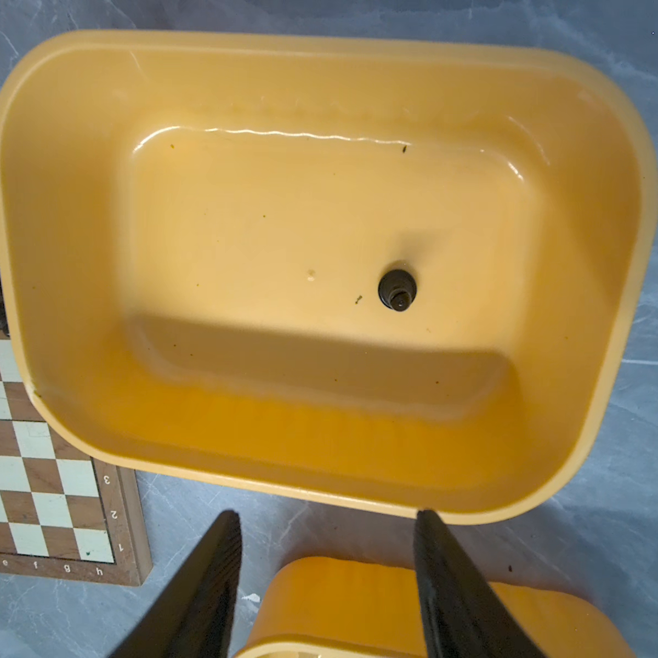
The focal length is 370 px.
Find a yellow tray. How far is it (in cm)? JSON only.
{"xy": [220, 176], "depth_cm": 19.5}
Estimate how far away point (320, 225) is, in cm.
19.5
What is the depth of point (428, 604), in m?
0.083
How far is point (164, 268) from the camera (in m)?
0.212
